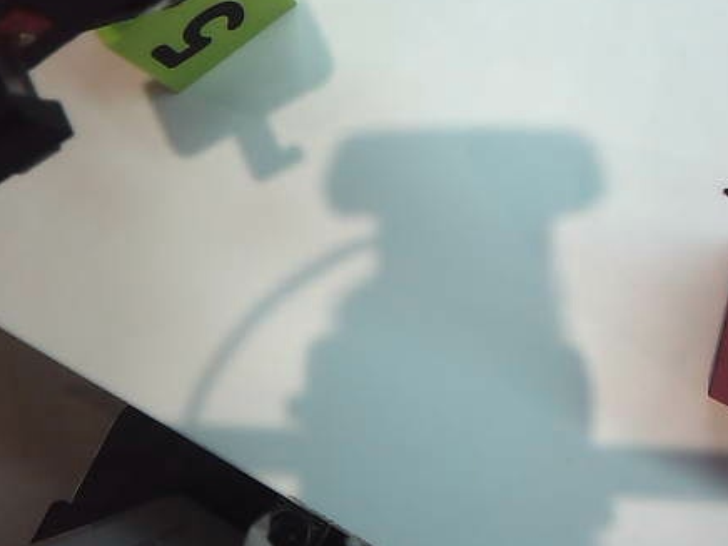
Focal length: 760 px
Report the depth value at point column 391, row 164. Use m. 0.25 m
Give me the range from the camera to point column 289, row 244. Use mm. 257 mm
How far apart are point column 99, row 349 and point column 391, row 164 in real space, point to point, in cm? 12 cm
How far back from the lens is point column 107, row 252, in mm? 269 mm
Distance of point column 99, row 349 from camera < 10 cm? No
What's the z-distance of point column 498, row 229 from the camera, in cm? 24 cm
